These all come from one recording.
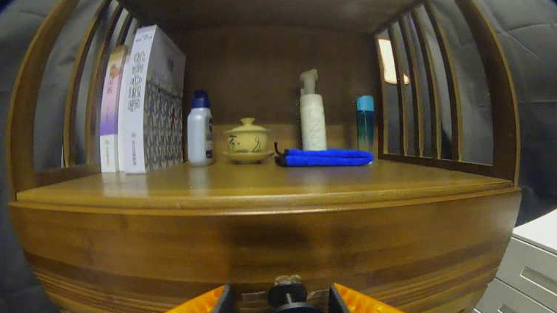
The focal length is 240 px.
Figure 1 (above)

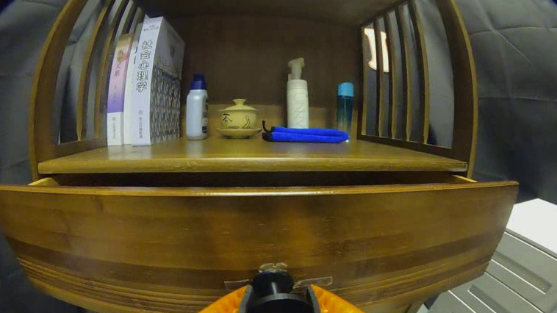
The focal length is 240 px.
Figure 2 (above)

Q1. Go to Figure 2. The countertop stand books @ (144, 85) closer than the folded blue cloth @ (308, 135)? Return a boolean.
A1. True

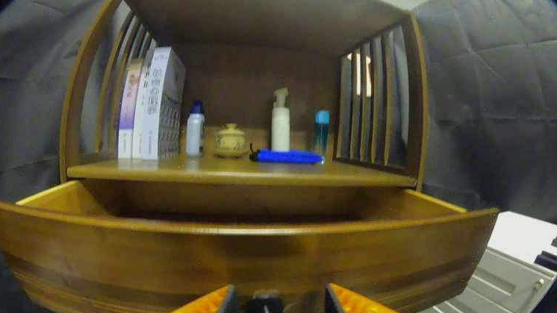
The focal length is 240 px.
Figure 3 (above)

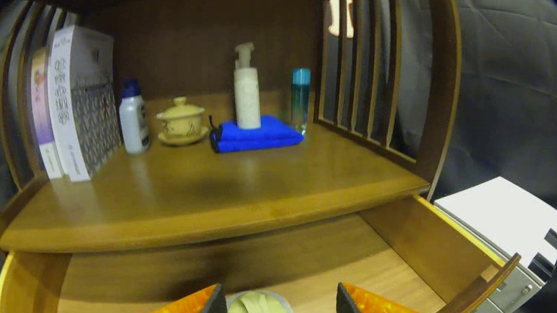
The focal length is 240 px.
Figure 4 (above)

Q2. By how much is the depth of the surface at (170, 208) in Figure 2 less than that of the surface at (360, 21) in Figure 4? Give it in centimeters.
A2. 20.7 cm

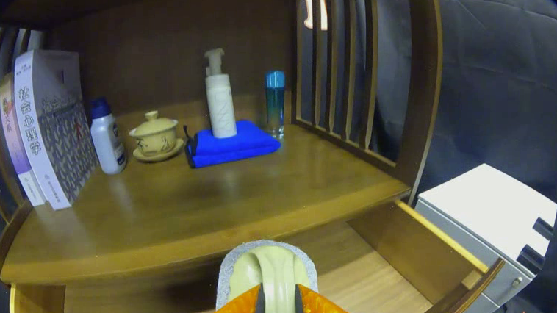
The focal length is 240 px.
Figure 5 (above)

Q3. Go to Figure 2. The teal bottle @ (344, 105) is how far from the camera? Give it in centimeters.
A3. 46.8 cm

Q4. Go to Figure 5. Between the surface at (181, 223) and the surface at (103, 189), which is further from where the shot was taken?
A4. The surface at (103, 189)

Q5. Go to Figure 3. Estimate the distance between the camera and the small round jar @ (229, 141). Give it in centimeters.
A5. 49.3 cm

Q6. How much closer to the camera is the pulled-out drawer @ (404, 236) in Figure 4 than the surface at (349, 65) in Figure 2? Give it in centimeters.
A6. 28.8 cm

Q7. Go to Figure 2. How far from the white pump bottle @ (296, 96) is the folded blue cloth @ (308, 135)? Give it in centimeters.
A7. 12.1 cm

